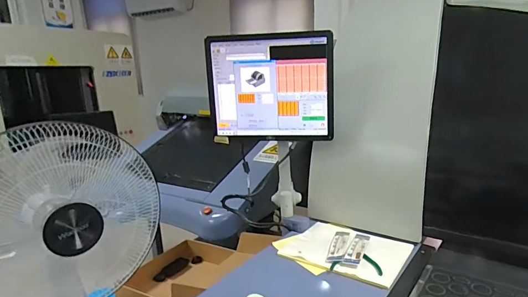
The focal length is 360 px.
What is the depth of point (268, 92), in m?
1.038
